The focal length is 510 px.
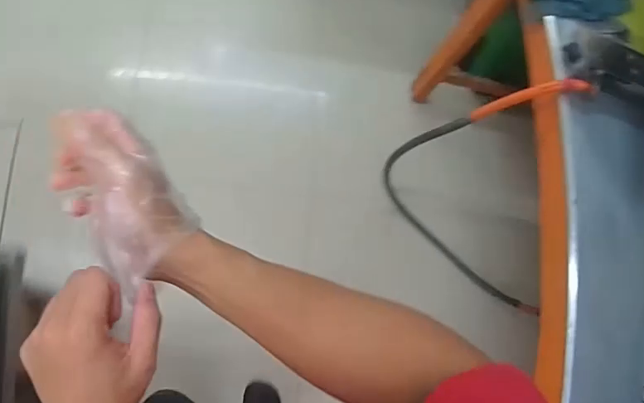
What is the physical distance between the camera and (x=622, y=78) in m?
0.854

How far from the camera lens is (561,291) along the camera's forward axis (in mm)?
788

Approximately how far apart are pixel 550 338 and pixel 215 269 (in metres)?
0.659

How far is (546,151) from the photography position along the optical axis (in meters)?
0.887

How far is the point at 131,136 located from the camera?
38.7 centimetres

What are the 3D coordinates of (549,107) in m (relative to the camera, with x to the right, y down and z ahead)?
(0.424, -0.186, 0.881)

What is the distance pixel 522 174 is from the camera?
1890mm

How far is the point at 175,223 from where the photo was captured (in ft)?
1.190

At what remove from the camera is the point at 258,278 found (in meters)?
0.380

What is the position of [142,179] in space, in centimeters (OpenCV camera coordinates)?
(-12.7, -1.8, 35.0)

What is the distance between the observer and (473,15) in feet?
4.120

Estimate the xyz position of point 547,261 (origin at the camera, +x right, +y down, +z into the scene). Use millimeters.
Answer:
(402, 93, 844)

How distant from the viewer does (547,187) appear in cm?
87.6
